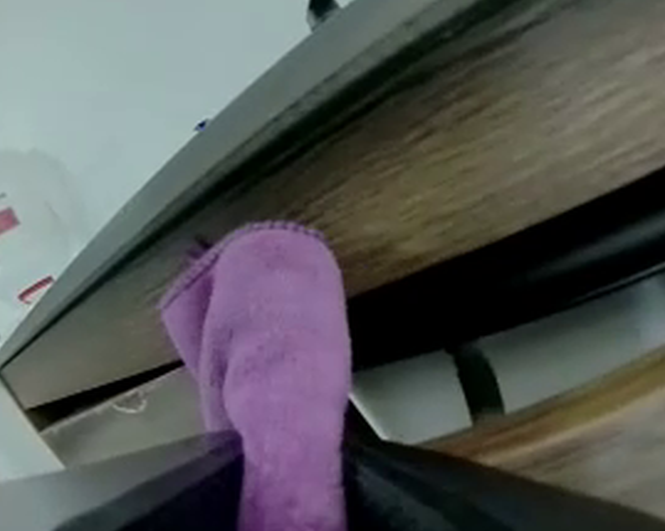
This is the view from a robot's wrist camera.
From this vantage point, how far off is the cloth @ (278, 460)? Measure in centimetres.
approx. 8.5 centimeters

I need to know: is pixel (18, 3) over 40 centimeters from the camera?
yes

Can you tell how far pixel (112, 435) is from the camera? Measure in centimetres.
approx. 24.8 centimeters

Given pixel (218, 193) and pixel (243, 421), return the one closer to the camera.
pixel (243, 421)

